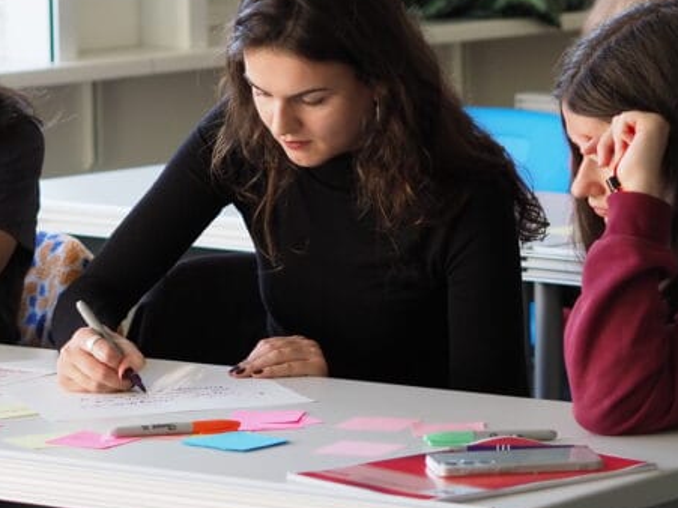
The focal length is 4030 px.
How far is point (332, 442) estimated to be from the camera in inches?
148

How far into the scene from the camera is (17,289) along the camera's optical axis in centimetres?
509

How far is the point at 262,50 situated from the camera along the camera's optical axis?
4.42 metres

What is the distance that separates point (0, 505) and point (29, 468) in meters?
0.11

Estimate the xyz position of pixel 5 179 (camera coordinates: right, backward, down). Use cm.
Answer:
(-41, -494, -9)

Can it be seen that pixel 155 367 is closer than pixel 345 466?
No

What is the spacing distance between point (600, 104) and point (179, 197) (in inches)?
37.4

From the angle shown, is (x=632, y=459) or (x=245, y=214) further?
(x=245, y=214)

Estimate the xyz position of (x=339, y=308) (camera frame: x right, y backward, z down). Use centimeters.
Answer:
(0, -460, 6)

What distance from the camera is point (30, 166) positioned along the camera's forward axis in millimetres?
5010

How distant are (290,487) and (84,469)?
0.83 feet

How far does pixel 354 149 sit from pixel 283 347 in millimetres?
291

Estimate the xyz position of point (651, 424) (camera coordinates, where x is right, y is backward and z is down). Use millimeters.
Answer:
(289, -3723, 157)

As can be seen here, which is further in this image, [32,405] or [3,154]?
[3,154]

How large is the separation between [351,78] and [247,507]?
1100 mm

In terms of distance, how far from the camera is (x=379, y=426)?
387cm

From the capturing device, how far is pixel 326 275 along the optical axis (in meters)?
4.61

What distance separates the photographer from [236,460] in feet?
11.8

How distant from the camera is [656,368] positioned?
369 cm

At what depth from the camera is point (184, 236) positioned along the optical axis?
4.81m

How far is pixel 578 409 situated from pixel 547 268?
172 cm

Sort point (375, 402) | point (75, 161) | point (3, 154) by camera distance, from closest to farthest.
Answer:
point (375, 402) → point (3, 154) → point (75, 161)

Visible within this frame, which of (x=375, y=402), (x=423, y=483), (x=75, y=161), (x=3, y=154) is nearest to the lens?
(x=423, y=483)
